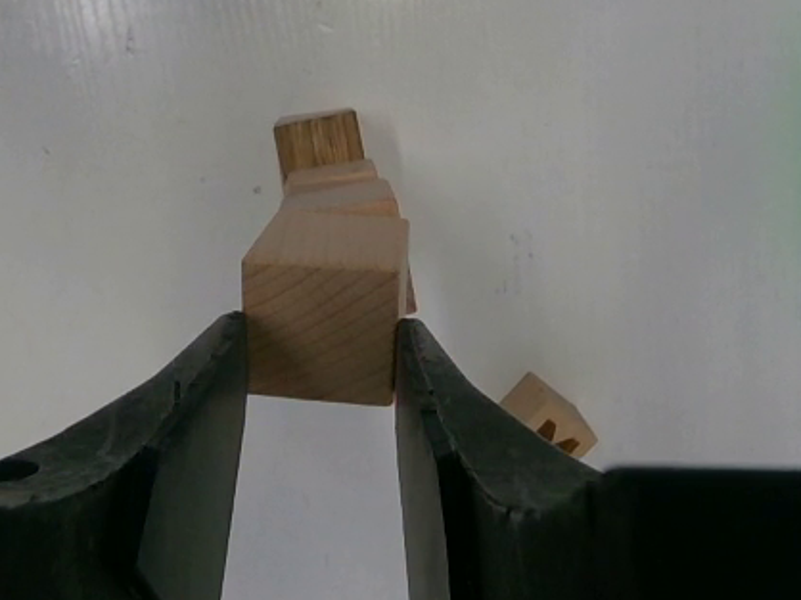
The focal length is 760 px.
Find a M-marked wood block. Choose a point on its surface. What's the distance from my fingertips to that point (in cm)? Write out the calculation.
Where the fingertips would meet: at (322, 331), depth ≈ 14.9 cm
M-marked wood block: at (322, 278), depth ≈ 14.0 cm
Forward = object depth − fingertip depth = 14.0 − 14.9 = -0.9 cm
Right of the fingertips ≈ 0.0 cm
Down from the fingertips ≈ -1.1 cm
Straight-line distance = √(forward² + right² + down²) = √((-0.9)² + 0.0² + (-1.1)²) = 1.4 cm
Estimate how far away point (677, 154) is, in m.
0.311
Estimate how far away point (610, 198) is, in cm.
31.5
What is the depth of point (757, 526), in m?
0.032
